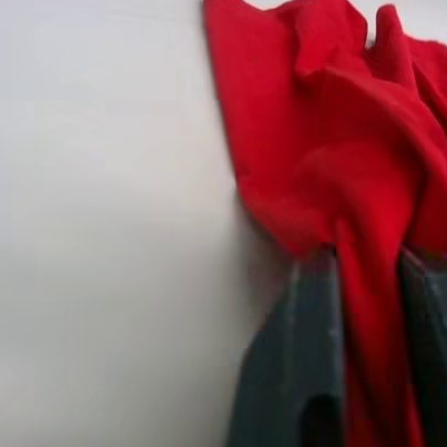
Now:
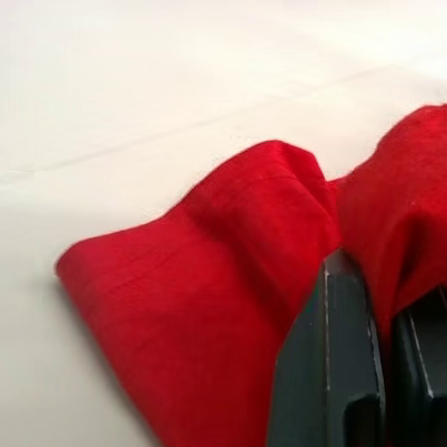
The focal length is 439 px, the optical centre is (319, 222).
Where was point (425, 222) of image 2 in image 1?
on the gripper
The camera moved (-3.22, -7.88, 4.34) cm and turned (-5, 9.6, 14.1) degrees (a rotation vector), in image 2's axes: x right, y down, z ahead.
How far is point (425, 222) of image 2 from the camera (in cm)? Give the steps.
Match in image 1: it moves with the camera, so can't triangulate
Depth by eye ~ 6.3 cm
